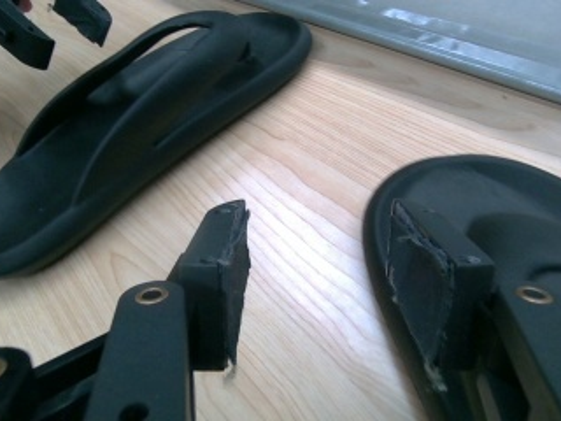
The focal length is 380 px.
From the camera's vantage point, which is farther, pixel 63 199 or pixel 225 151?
pixel 225 151

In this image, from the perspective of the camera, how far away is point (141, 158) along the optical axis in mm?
232

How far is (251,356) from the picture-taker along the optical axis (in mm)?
179

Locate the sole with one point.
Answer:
(532, 220)

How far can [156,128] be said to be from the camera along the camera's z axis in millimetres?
230

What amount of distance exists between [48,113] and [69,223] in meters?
0.090

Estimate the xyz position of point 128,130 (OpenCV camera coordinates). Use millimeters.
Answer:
(-87, -46, 221)

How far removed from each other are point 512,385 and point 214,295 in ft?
0.180

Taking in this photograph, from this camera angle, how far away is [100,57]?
1.222ft

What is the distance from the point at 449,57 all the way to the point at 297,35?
0.367 ft

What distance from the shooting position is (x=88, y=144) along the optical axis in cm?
25.3

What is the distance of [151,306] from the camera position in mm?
67

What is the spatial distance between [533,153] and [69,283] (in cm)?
27.7

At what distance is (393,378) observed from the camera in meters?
0.161

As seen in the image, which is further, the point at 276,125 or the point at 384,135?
the point at 276,125

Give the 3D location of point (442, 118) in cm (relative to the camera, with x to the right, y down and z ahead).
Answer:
(10.3, -5.8, 23.8)

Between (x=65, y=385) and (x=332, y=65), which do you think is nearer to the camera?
(x=65, y=385)

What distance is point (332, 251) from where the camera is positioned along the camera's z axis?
0.201 m
